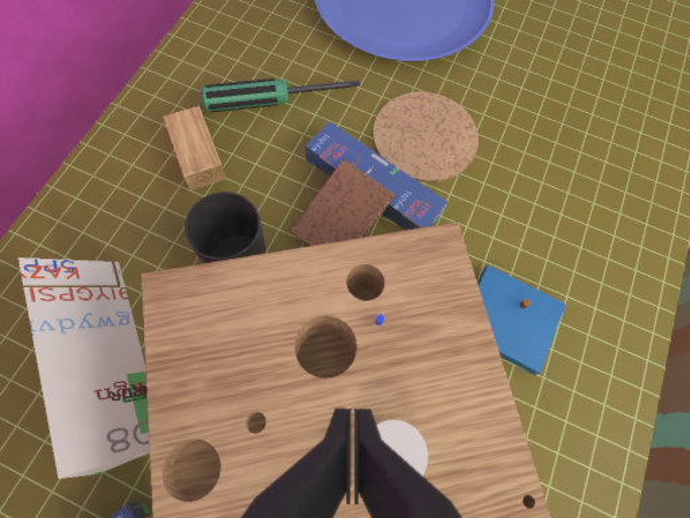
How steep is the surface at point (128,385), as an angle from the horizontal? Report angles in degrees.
48
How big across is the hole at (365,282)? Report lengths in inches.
0.9
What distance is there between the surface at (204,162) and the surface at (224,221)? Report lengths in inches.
2.2
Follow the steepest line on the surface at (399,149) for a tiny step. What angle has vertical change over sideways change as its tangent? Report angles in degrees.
0
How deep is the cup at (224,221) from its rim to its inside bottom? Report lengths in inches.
2.4
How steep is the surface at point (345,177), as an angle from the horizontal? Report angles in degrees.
19
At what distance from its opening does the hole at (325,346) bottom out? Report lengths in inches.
1.6
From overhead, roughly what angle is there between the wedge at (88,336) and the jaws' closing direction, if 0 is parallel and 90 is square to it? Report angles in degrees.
67
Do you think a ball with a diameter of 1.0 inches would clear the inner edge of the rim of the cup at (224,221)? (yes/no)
Yes
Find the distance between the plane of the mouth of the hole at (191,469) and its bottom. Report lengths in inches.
0.8
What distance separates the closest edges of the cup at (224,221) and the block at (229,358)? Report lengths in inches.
0.2
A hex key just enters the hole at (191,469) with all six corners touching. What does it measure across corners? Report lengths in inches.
1.2
